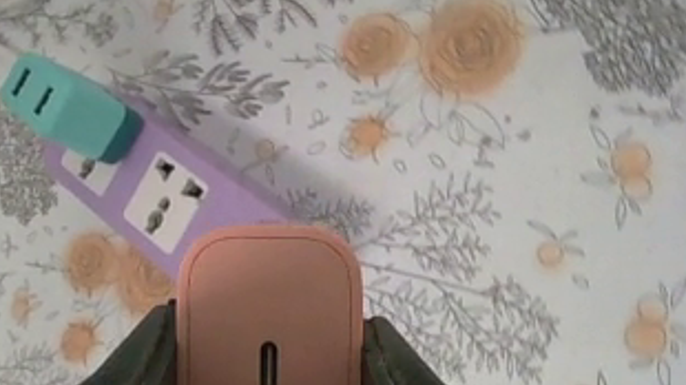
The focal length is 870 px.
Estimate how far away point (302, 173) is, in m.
0.37
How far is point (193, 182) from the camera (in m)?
0.36
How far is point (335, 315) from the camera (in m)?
0.13
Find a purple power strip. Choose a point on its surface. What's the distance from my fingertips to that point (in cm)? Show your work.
Where the fingertips would meet: pixel (275, 334), depth ≈ 14.9 cm
Purple power strip: pixel (171, 191), depth ≈ 36.7 cm
Forward = object depth - fingertip depth = 36.7 - 14.9 = 21.8 cm
Right of the fingertips ≈ -4.6 cm
Down from the fingertips ≈ -3.2 cm
Straight-line distance = sqrt(forward^2 + right^2 + down^2) = sqrt(21.8^2 + (-4.6)^2 + (-3.2)^2) = 22.5 cm
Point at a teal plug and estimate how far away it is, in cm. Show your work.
Location: (56, 102)
Edges: (8, 79), (131, 141)
Apparent size = sqrt((131 - 8)^2 + (141 - 79)^2) = 138 px
Real size ≈ 5.6 cm
Distance = focal length * real size / apparent size = 870 * 5.6 / 138 = 35.3 cm
